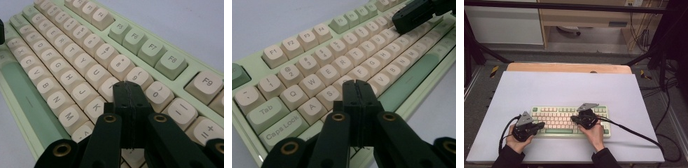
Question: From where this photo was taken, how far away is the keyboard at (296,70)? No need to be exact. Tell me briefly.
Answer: 13 centimetres.

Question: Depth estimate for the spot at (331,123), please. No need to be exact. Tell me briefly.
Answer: Depth: 6 centimetres.

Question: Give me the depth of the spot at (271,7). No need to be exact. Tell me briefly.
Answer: Maybe 24 centimetres.

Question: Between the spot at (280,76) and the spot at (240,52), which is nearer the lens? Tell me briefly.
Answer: The spot at (280,76) is closer to the camera.

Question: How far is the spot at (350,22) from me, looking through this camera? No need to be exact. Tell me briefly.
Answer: The spot at (350,22) sits about 18 centimetres away.

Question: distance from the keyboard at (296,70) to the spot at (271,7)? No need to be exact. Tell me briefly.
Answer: Around 18 centimetres.

